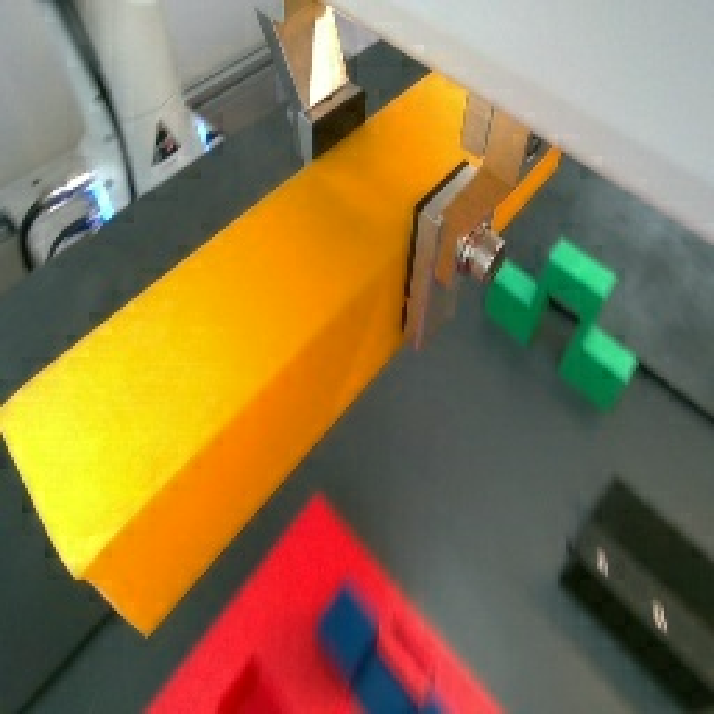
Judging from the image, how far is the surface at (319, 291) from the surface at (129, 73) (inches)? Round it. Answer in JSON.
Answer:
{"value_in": 17}
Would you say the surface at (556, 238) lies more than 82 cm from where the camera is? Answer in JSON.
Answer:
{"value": false}
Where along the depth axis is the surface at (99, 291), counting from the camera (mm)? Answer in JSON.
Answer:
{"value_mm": 361}
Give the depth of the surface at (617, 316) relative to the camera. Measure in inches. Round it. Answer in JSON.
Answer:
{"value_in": 20}
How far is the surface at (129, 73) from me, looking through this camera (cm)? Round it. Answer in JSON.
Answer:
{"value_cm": 44}
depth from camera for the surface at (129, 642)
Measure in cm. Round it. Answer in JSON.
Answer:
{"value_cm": 36}
